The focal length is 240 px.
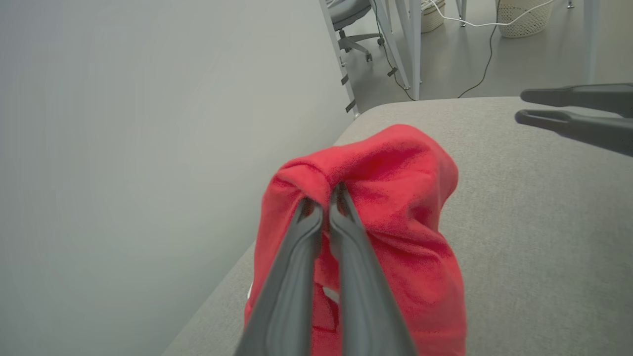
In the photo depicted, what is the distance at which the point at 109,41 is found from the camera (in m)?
0.34

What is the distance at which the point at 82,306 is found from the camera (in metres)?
0.38

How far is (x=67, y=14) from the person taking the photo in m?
0.30

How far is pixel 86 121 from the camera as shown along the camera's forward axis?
341mm

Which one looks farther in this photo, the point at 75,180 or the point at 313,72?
the point at 313,72

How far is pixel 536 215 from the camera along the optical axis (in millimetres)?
274

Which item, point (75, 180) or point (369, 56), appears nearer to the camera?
point (75, 180)

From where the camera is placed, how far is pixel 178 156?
17.53 inches

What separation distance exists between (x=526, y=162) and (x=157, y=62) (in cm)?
58.9

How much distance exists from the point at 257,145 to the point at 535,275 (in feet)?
1.69

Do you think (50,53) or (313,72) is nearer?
(50,53)

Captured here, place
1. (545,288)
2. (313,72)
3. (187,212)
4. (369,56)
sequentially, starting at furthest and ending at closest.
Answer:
(369,56) → (313,72) → (187,212) → (545,288)

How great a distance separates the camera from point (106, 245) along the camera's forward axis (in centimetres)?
38.7

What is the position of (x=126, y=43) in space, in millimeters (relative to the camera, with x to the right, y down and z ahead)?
(-290, -193, 357)

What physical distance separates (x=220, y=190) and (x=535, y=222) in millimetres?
523

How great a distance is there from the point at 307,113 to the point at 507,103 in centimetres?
44.5

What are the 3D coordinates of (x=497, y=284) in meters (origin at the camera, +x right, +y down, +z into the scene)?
(0.179, 0.114, 0.232)

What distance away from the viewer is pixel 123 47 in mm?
355

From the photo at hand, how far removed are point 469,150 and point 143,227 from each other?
1.883 feet

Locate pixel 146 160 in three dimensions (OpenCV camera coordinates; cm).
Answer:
(-29.2, -1.5, 40.8)

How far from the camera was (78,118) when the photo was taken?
1.095 ft

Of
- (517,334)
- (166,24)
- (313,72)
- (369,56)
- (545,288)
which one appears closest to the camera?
(517,334)

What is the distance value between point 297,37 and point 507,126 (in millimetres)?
489
